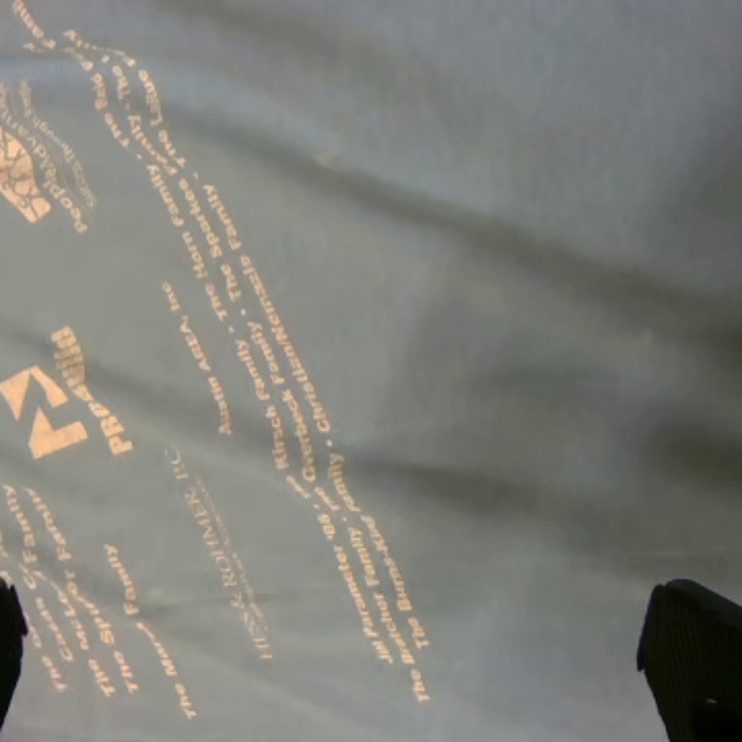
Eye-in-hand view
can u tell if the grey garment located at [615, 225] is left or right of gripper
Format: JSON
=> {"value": "right"}
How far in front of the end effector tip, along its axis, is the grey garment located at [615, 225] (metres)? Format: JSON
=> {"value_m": 0.083}
